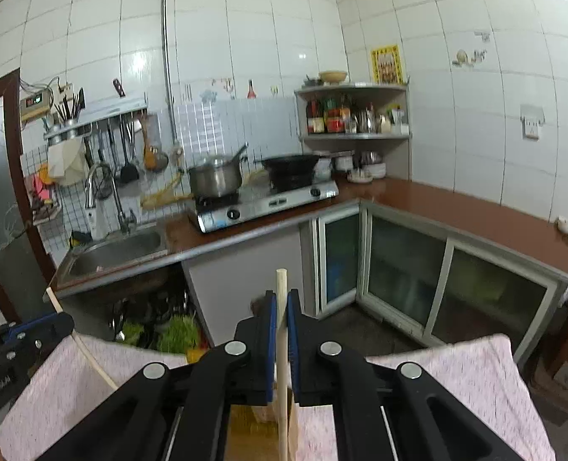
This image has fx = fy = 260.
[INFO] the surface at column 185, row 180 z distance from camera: 136.2 centimeters
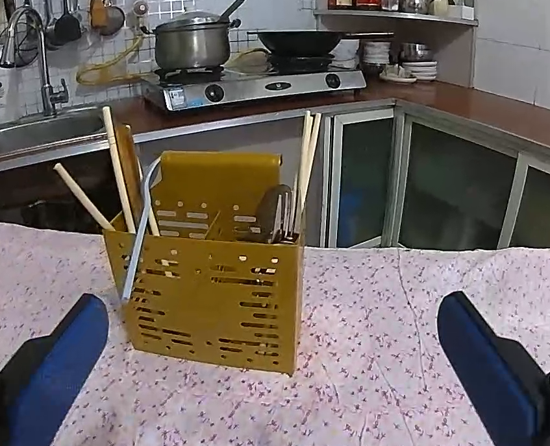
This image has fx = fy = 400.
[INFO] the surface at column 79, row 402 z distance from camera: 28.1 centimeters
